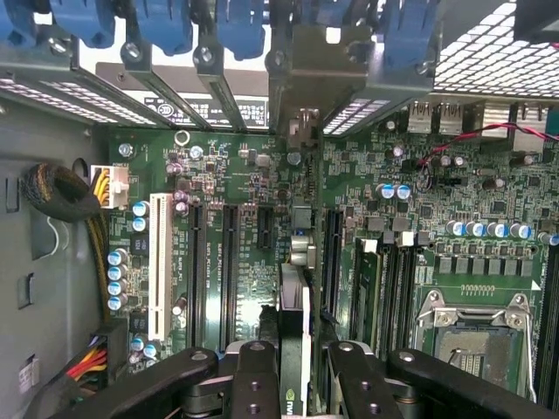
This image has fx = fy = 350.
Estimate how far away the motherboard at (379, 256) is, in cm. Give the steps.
Real size ~ 27.2 cm
Endpoints: (110, 239), (546, 267)
Size in pixels = sqrt((546 - 110)**2 + (267 - 239)**2) = 437 px
Distance from the camera = focal length * real size / size in pixels = 350 * 27.2 / 437 = 21.8 cm
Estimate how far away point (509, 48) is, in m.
0.114
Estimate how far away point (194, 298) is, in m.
0.210
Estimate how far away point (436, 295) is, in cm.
21.5
